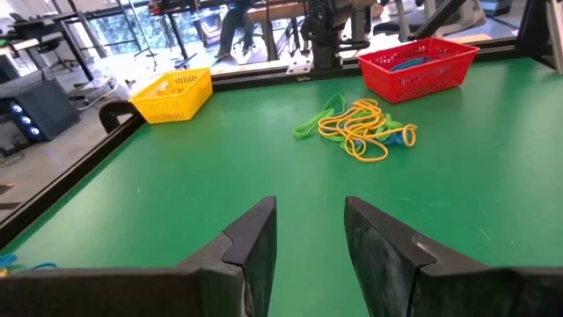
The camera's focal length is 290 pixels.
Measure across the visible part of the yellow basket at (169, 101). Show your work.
Actual span ≈ 15.8 cm
Edges: (130, 101), (211, 92)
Span in the image = √((211 - 130)² + (101 - 92)²) = 81 px
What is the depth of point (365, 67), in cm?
47.3
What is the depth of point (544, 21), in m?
0.47
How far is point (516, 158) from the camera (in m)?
0.30
